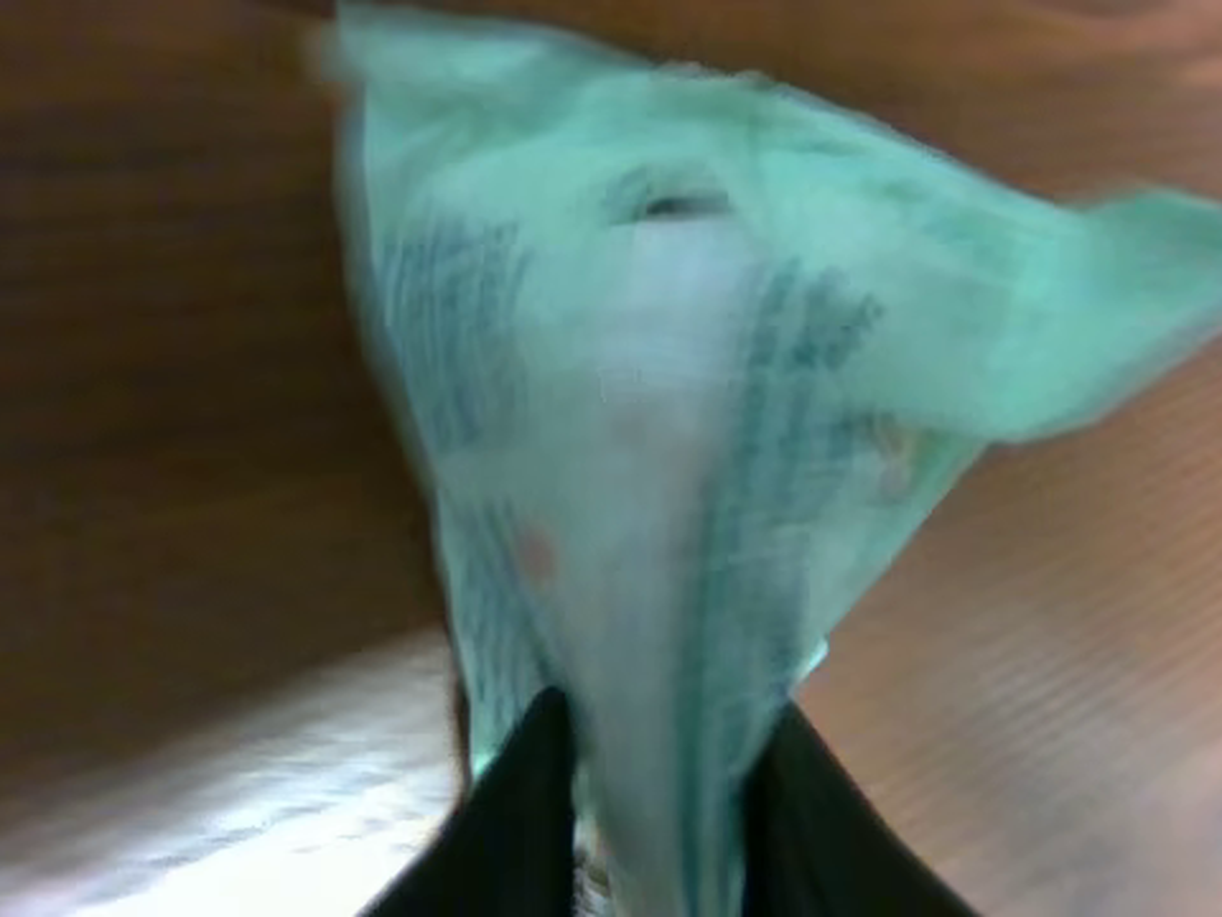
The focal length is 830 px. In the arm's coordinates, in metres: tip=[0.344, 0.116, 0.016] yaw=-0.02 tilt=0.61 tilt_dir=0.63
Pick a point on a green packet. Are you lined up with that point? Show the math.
Green packet: at (724, 317)
Spot straight below the gripper: (637, 758)
Gap right in the picture ≈ 0.026 m
Gap up in the picture ≈ 0.054 m
Picture right, in the arm's axes = (cos(yaw), sin(yaw)) = (cos(-0.02), sin(-0.02)) = (1.000, -0.020)
Picture up, in the arm's axes = (-sin(yaw), cos(yaw)) = (0.020, 1.000)
Move = gap right × picture right + gap up × picture up = 0.026 × (1.000, -0.020) + 0.054 × (0.020, 1.000) = (0.027, 0.053) m
New position = tip + move = (0.344, 0.116) + (0.027, 0.053) = (0.371, 0.169) m
Length of the move = √(0.027² + 0.053²) = 0.059 m
Lined up (within 0.02 m)? 0.059 ≥ 0.02, so no
